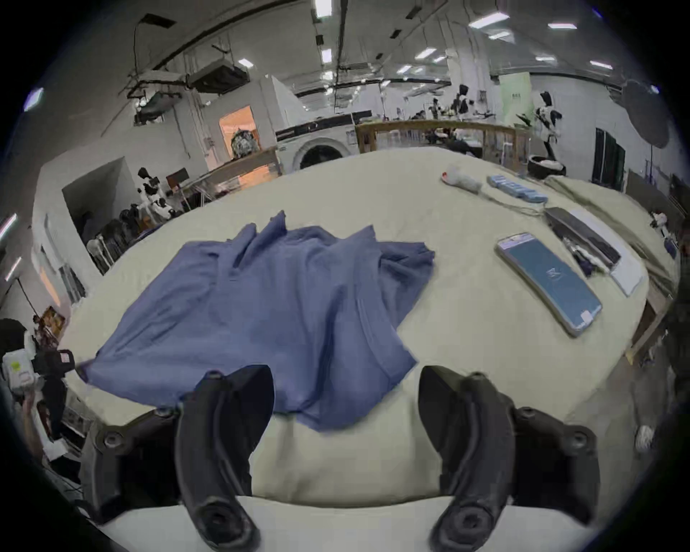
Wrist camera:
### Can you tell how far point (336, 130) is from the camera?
125.7 cm from the camera.

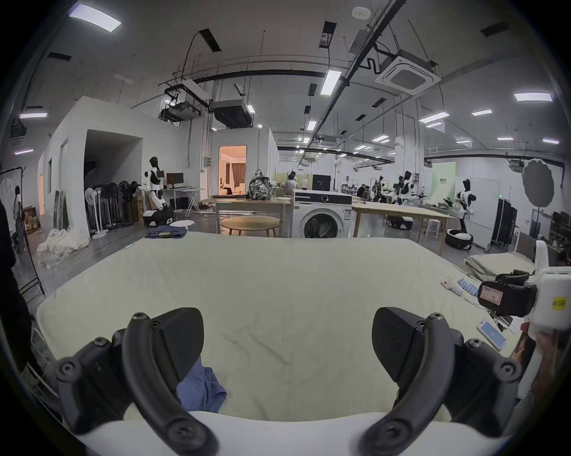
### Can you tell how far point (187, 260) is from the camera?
71.1 cm from the camera.

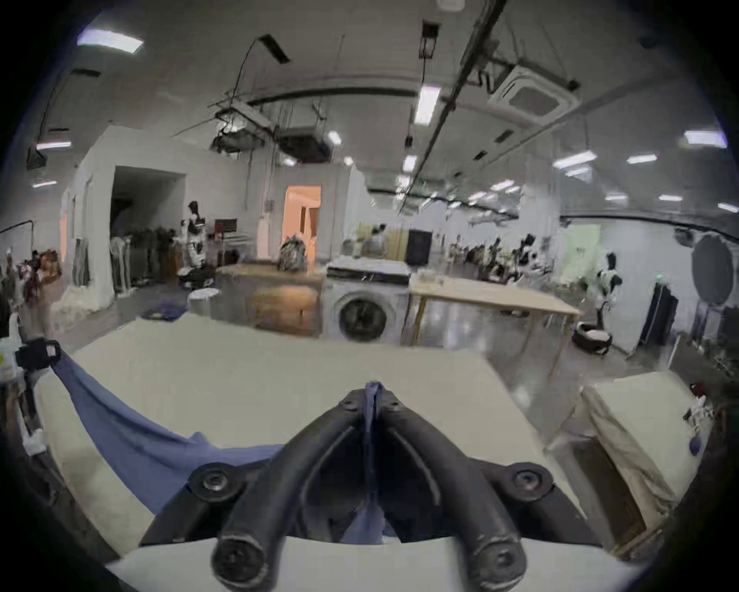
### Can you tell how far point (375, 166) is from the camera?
775.5 cm from the camera.

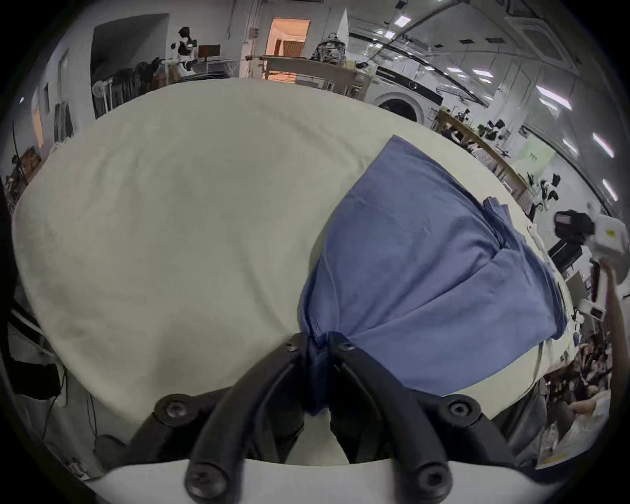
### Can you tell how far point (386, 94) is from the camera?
102.4 cm from the camera.

